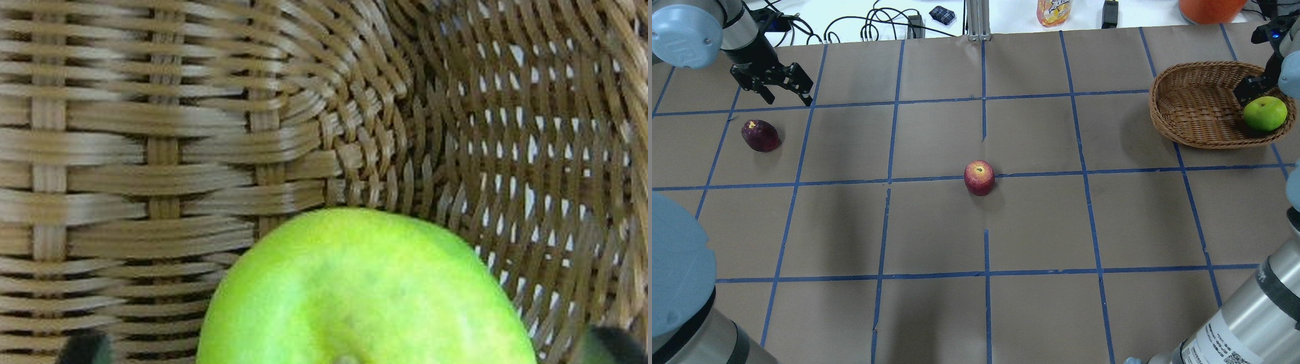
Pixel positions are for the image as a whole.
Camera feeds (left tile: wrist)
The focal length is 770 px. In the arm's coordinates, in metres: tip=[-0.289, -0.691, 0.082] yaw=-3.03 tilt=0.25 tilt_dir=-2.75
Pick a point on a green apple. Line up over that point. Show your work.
Green apple: pixel (367, 360)
Going straight down, the gripper lands at: (316, 316)
Error right in the picture ≈ 0.011 m
Error up in the picture ≈ -0.009 m
Picture right, in the arm's axes = (cos(yaw), sin(yaw)) = (cos(-3.03), sin(-3.03)) = (-0.994, -0.111)
Picture up, in the arm's axes = (-sin(yaw), cos(yaw)) = (0.111, -0.994)
Move = error right · picture right + error up · picture up = 0.011 · (-0.994, -0.111) + (-0.009) · (0.111, -0.994) = (-0.012, 0.008) m
Goal = tip + move = (-0.289, -0.691) + (-0.012, 0.008) = (-0.301, -0.683) m
Length of the move = √((-0.012)² + 0.008²) = 0.014 m
Lined up already (within 0.02 m)? 0.014 < 0.02, so yes
